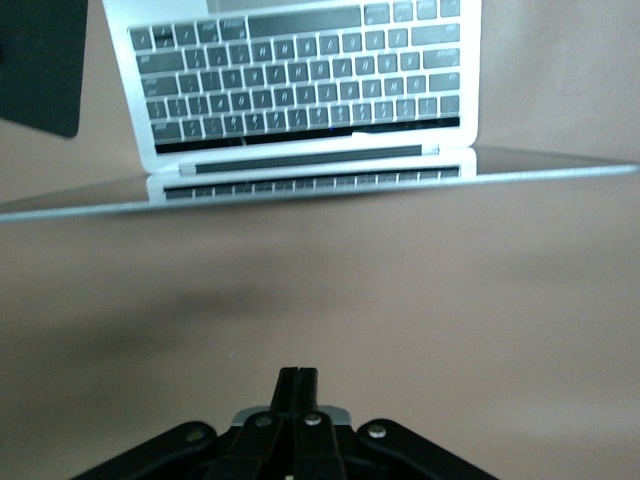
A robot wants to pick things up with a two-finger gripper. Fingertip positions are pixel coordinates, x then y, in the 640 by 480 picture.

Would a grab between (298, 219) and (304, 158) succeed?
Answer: Yes

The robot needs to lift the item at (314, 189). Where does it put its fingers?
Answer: [[316, 172], [320, 203]]

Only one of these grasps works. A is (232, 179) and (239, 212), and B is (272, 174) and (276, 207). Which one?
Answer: A

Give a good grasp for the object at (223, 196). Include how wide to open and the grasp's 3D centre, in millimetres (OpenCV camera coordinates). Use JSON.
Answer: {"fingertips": [[216, 224], [240, 169]], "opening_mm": 58, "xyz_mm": [-88, -43, 359]}

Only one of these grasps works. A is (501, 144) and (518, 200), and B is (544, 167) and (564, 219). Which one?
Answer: A

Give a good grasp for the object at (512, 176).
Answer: [[496, 151], [514, 198]]

